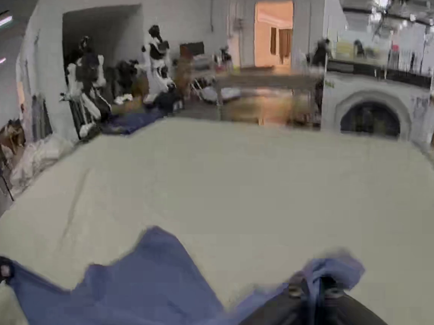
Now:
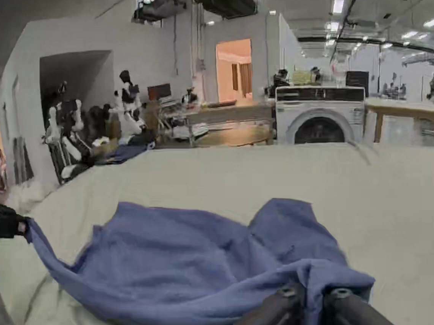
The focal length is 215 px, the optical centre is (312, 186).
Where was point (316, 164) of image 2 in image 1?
[372, 172]
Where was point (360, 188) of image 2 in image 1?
[431, 228]
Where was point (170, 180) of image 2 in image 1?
[177, 171]
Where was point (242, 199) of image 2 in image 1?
[272, 228]
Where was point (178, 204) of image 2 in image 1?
[180, 219]
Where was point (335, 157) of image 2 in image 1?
[394, 163]
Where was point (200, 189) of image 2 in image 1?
[214, 195]
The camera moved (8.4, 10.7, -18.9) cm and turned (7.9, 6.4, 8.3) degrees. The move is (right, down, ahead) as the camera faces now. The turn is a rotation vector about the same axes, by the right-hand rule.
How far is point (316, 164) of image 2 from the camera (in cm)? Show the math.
In image 1: (372, 172)
Lens distortion: small
With the camera's turn undone = (372, 172) rotated by (-7.9, -6.4, -8.3) degrees = (346, 195)
Disparity in y = 195 - 164 = 31 px
Pixels from centre = 195 - 186 = 9 px
Depth = (focal length × move down - pixels from centre × move ahead) / disparity = (215 × 10.7 - 9 × (-18.9)) / 31 = (2300.5 - (-170.1)) / 31 = 2470.6 / 31 = 79.7 cm
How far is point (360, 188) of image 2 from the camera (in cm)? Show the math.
In image 1: (431, 228)
Lens distortion: too large to triangulate
Estimated depth ≈ 61.7 cm
